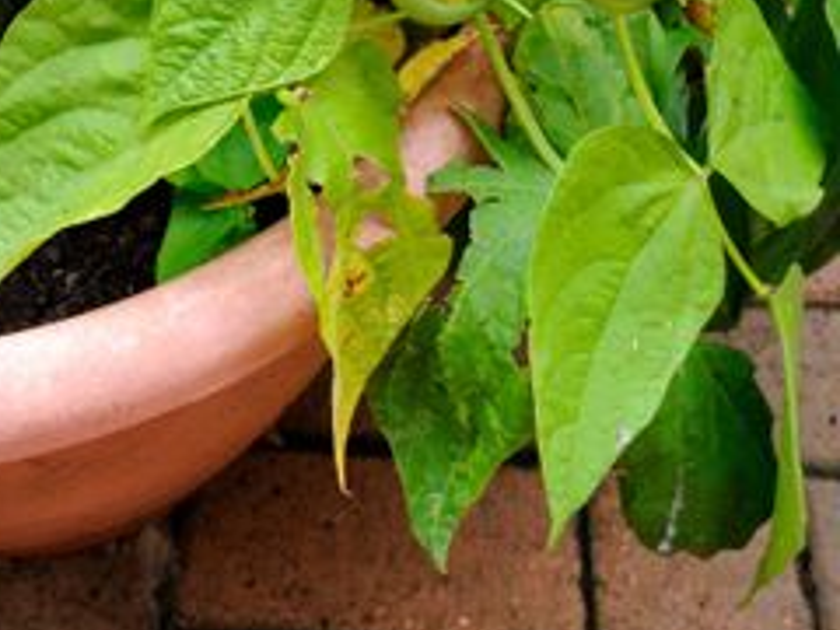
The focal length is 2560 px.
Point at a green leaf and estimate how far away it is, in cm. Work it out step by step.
Position in the image: (614, 302)
Edges: (558, 530), (652, 134)
Apparent span = √((652 - 558)² + (530 - 134)²) = 407 px
True span ≈ 12.5 cm
Depth = focal length · true span / apparent span = 2560 · 12.5 / 407 = 78.6 cm
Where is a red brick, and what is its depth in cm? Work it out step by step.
Position in the image: (376, 565)
Edges: (190, 537), (579, 593)
Apparent span = √((579 - 190)² + (593 - 537)²) = 393 px
True span ≈ 18.2 cm
Depth = focal length · true span / apparent span = 2560 · 18.2 / 393 = 118.6 cm
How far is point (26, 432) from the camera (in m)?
0.87
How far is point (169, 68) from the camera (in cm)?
80.0
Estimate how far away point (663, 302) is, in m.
0.79
